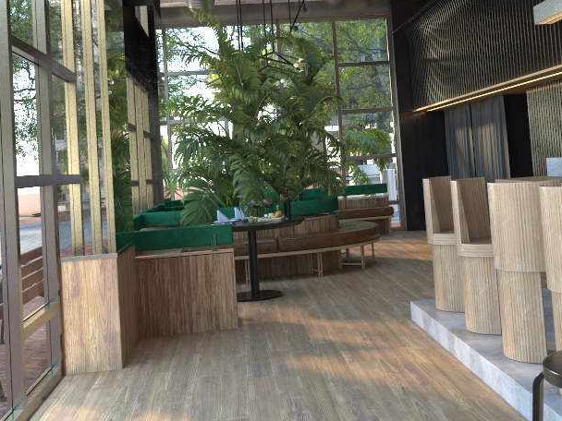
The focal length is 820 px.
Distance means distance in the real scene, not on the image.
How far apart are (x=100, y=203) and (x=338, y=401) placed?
7.26 feet

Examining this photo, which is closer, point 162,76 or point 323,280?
point 323,280

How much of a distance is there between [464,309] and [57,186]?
2977mm

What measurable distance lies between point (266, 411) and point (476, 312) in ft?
5.04

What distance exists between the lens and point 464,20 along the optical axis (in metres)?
10.5

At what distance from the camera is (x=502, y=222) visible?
14.6 ft

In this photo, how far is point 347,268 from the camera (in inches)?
392

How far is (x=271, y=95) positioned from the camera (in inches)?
404

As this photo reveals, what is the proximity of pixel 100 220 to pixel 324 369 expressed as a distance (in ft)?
6.02

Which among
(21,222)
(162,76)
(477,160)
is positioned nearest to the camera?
(21,222)

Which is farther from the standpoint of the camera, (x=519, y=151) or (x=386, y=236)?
(x=386, y=236)

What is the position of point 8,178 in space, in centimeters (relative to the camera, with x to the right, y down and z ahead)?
(-150, -19, 471)

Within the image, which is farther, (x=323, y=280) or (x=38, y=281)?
(x=323, y=280)

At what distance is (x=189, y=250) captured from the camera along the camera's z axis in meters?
9.21

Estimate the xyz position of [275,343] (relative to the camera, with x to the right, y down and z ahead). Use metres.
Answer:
(-0.03, 0.96, 6.18)

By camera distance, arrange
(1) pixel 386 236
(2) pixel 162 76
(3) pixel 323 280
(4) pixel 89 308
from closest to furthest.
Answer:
(4) pixel 89 308, (3) pixel 323 280, (2) pixel 162 76, (1) pixel 386 236

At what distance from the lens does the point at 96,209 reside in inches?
227

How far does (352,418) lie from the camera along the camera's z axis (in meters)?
4.29

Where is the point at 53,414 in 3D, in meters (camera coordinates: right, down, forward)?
(-1.26, 1.12, 4.88)

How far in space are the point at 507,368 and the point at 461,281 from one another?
5.27 ft

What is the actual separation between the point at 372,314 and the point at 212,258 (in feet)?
4.61

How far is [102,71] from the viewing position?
5.72 metres

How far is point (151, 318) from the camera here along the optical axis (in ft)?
22.4
